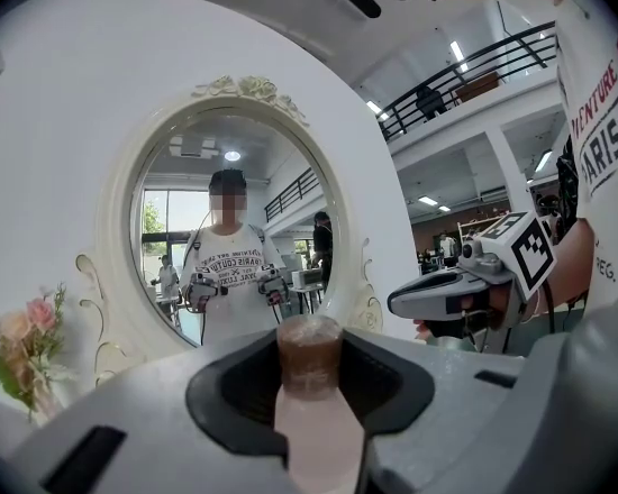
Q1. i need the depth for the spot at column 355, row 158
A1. 22.6 in

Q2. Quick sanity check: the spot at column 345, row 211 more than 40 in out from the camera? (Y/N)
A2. N

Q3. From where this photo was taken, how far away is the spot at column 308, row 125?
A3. 16.5 in

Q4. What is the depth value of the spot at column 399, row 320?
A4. 22.3 in

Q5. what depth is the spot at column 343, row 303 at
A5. 15.7 in

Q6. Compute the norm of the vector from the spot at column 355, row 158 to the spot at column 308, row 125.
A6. 9.2 in

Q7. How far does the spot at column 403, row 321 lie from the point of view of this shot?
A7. 23.2 in

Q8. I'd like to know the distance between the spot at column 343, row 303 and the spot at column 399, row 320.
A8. 13.1 in

